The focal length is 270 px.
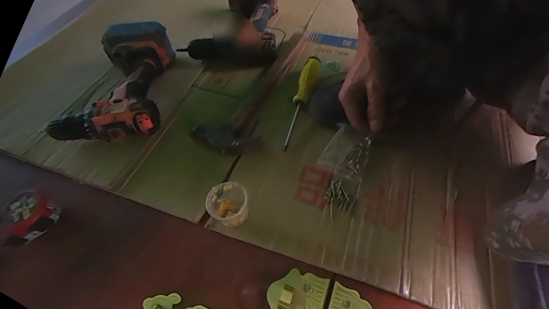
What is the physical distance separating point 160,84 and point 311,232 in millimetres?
381

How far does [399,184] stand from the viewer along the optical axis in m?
0.40

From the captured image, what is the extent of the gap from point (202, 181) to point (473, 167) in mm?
405

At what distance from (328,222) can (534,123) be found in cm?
24.7

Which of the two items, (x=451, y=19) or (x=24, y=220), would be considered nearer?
(x=451, y=19)

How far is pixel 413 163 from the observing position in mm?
414

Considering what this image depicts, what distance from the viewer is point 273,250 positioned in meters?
0.35

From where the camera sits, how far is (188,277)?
338 millimetres

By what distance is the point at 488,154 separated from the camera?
1.375 ft

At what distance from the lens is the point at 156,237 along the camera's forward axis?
0.37m

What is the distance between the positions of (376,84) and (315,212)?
0.19 m

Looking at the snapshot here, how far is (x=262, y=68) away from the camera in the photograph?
0.55 m

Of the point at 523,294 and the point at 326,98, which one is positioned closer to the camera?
the point at 523,294

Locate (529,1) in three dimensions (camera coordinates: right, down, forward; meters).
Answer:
(0.192, -0.115, 0.206)

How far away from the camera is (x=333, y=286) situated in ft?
1.07

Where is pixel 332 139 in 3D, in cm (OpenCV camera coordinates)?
(9.0, -2.4, 42.7)

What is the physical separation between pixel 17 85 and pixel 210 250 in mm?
581

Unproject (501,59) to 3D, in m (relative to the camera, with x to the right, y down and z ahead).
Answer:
(0.240, -0.101, 0.290)

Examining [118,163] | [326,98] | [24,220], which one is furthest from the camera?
[326,98]

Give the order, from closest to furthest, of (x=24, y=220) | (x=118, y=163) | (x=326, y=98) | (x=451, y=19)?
(x=451, y=19)
(x=24, y=220)
(x=118, y=163)
(x=326, y=98)

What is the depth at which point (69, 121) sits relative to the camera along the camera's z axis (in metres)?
0.40

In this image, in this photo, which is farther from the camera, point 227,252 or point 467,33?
point 227,252

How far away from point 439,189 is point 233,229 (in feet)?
0.97
